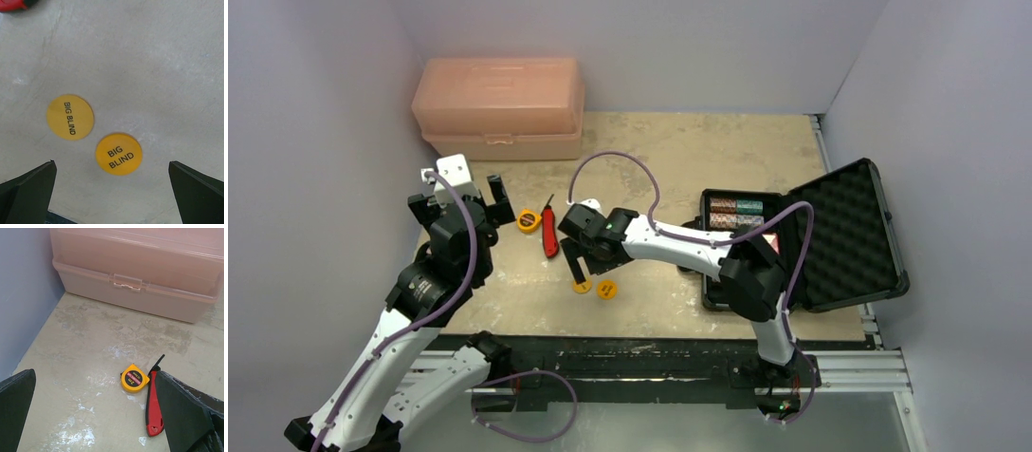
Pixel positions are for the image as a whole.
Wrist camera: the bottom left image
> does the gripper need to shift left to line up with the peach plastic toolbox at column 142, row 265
No
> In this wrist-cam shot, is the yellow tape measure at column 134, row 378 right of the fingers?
Yes
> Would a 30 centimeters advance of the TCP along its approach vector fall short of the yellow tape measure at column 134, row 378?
No
